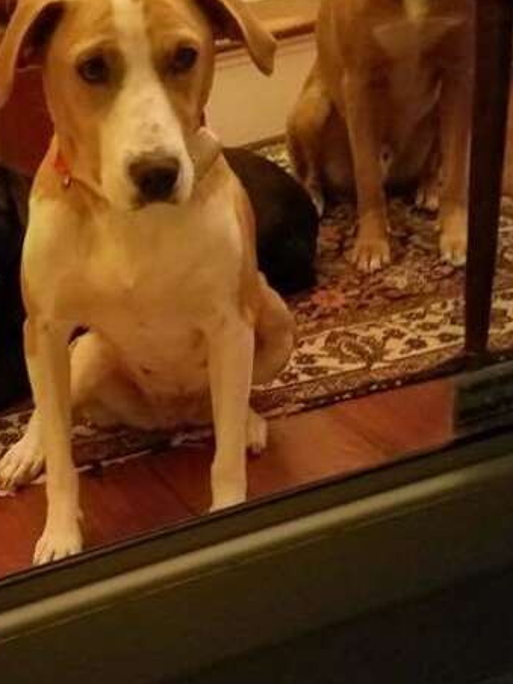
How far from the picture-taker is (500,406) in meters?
1.11

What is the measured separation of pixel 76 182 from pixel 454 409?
525mm

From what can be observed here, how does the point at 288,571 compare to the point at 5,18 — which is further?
the point at 5,18

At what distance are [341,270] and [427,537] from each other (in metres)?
1.29

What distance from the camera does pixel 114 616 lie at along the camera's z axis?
3.09ft

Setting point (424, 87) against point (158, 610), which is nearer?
point (158, 610)

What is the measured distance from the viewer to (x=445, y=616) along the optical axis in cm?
113

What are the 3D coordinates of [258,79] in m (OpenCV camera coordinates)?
(0.00, -0.58, 2.81)

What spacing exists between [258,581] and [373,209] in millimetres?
1434

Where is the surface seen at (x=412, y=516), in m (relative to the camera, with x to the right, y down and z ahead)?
(0.13, 0.15, 1.04)

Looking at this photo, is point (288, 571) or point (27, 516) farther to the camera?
point (27, 516)

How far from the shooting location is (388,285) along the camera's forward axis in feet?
7.32

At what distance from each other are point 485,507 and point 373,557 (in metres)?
0.11

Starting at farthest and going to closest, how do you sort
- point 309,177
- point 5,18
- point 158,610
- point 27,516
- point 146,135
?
point 309,177
point 5,18
point 27,516
point 146,135
point 158,610

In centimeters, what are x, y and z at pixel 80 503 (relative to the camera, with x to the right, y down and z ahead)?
(-23, 21, 162)

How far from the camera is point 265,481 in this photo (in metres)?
1.64

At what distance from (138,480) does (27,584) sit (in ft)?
2.46

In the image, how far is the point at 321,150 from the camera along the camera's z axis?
100 inches

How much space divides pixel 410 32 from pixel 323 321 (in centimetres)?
58

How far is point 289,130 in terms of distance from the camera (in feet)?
8.48

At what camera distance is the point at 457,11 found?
230cm

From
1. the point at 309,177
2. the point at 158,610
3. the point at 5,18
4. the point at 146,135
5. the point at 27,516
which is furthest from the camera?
the point at 309,177

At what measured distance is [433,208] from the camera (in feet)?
8.41
